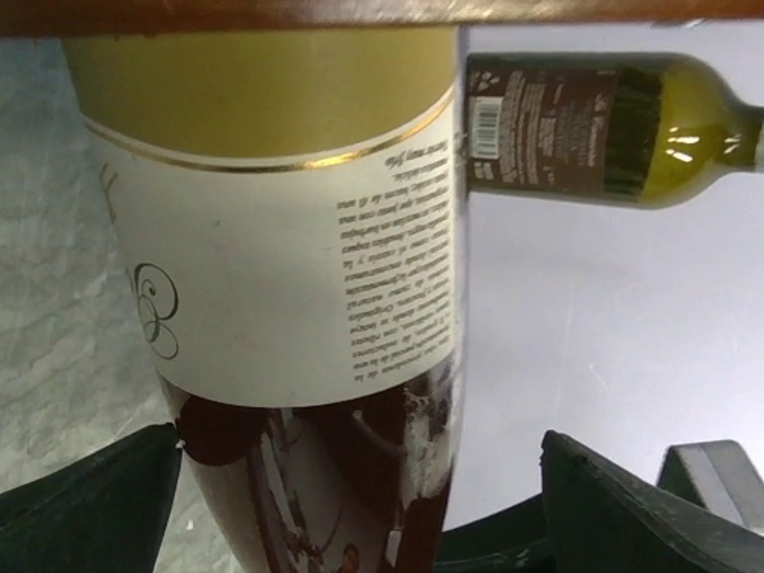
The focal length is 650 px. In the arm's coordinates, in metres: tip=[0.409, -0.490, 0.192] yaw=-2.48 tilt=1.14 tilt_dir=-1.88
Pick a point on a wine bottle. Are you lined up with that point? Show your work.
Wine bottle: at (618, 128)
Spot straight below the gripper: (357, 442)
Offset right in the image: about 0.220 m
Offset up in the image: about 0.069 m
Image right, in the arm's axes = (cos(yaw), sin(yaw)) = (cos(-2.48), sin(-2.48)) = (-0.789, -0.614)
Image up, in the arm's axes = (-sin(yaw), cos(yaw)) = (0.614, -0.789)
Move = offset right * image right + offset up * image up = 0.220 * (-0.789, -0.614) + 0.069 * (0.614, -0.789) = (-0.131, -0.190) m
Target = tip + move = (0.409, -0.490) + (-0.131, -0.190) = (0.278, -0.680) m
Length of the move = sqrt((-0.131)^2 + (-0.190)^2) = 0.231 m
Lined up (within 0.02 m)? 0.231 >= 0.02, so no
